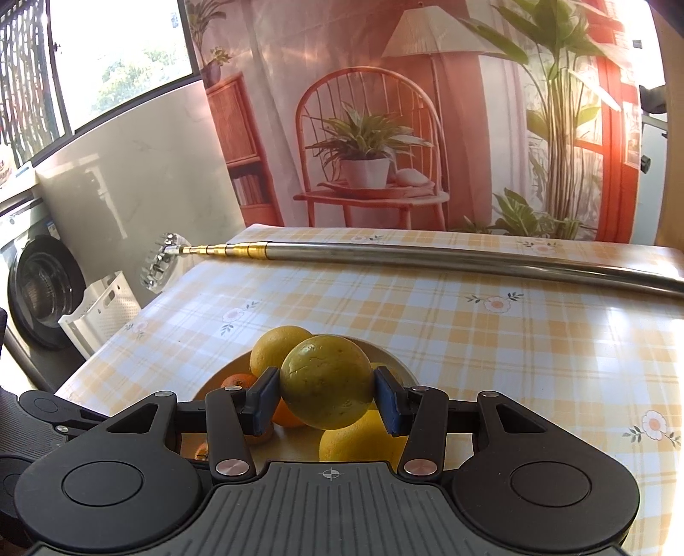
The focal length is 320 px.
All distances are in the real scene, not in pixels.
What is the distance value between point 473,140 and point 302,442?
2.329 feet

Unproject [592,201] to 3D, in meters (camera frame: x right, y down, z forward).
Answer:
(0.600, -0.223, 0.517)

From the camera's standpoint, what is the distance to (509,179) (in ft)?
2.054

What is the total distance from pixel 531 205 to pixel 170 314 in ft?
2.574

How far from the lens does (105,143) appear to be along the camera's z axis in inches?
40.10

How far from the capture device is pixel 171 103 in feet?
3.376

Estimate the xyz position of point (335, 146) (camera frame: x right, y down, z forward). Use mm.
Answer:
(18, -414, 800)

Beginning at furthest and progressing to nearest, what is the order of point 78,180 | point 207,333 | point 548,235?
point 78,180, point 548,235, point 207,333

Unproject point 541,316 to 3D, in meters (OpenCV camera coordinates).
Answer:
(0.226, 0.019, 0.284)

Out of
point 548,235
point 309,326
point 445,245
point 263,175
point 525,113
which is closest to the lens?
point 309,326

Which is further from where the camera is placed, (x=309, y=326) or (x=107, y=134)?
(x=107, y=134)

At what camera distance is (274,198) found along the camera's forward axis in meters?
1.006

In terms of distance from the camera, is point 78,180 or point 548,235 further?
point 78,180

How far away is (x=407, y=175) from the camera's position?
75.7 cm

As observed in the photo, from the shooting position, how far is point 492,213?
0.701 meters

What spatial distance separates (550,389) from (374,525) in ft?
0.823

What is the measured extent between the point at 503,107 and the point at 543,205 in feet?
0.811

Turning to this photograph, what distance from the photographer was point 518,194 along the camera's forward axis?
0.633 m

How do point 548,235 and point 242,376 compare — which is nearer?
point 242,376

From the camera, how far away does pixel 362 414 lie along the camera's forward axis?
0.128m

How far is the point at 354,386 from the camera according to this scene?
12.3 cm

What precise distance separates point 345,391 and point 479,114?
71.7 centimetres

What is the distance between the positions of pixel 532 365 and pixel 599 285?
16.8 centimetres
